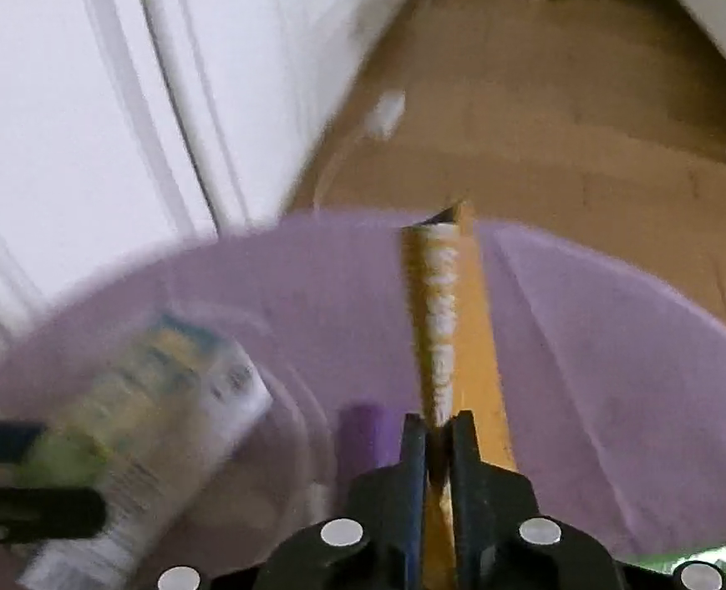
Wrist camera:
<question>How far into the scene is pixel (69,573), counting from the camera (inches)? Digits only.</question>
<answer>5.2</answer>
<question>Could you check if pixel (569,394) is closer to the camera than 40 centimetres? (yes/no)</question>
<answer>yes</answer>
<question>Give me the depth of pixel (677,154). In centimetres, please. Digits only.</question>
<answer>119.5</answer>
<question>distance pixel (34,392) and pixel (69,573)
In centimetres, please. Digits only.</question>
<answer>15.6</answer>
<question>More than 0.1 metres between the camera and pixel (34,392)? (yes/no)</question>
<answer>yes</answer>
